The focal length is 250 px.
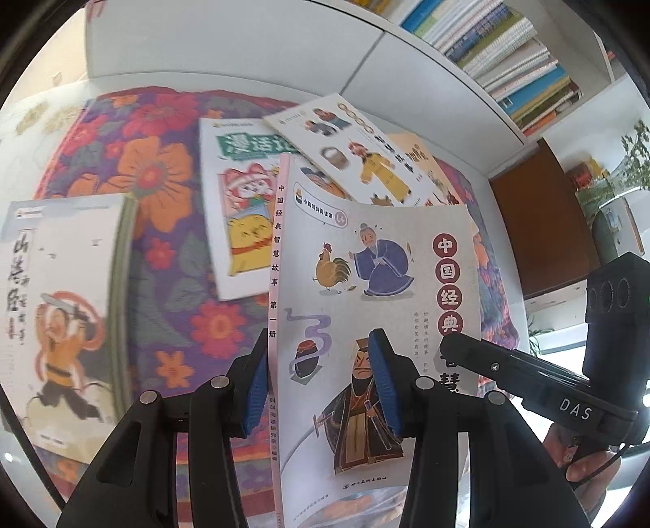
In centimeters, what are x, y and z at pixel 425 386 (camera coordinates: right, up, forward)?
(3.6, -4.0, 7.4)

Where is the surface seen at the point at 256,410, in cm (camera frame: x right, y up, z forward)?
(-2.3, -5.0, 7.7)

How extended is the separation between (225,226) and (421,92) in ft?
1.446

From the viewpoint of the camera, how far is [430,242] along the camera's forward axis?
0.170 m

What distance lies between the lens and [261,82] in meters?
0.330

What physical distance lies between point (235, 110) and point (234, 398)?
335 millimetres

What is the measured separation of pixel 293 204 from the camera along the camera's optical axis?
0.410 feet

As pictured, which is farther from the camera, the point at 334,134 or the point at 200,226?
the point at 334,134

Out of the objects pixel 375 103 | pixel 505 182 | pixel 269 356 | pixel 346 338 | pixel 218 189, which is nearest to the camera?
pixel 269 356

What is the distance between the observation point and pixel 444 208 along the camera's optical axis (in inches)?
6.78

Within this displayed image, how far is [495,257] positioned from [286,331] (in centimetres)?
49.7

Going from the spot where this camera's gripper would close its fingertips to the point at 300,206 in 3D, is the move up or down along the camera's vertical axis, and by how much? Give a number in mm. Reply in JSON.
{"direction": "up", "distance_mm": 69}

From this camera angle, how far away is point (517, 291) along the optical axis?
47.6 centimetres

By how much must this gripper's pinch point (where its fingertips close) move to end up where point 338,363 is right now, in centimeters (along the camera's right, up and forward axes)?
(1.0, -1.8, 0.7)

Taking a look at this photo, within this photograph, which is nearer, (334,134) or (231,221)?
(231,221)

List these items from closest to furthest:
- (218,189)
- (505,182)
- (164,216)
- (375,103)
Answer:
(164,216)
(218,189)
(375,103)
(505,182)

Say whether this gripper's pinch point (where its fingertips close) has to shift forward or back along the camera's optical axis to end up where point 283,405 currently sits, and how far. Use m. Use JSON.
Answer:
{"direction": "back", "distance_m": 0.023}

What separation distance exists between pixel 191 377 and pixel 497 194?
2.625 feet

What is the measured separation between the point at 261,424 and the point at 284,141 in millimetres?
299

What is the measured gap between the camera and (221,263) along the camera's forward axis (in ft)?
0.669

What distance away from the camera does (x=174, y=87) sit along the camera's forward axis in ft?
0.830

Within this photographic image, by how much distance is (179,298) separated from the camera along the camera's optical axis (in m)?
0.181

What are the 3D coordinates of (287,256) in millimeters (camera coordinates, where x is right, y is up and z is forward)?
(-17, 7, 120)

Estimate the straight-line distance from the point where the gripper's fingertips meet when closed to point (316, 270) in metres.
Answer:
0.036

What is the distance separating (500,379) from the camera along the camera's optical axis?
10.8 cm

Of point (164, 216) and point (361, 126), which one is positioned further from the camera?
point (361, 126)

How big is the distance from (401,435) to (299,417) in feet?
0.214
